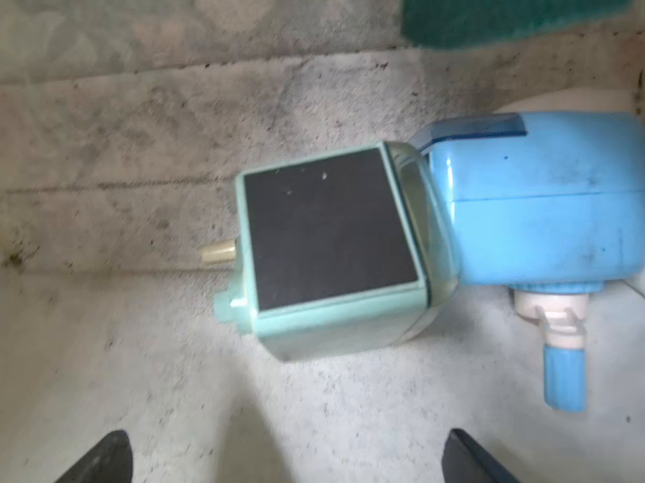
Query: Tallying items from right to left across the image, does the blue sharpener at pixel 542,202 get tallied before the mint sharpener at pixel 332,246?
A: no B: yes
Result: B
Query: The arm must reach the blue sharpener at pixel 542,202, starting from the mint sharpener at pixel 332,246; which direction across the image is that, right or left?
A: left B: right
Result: B
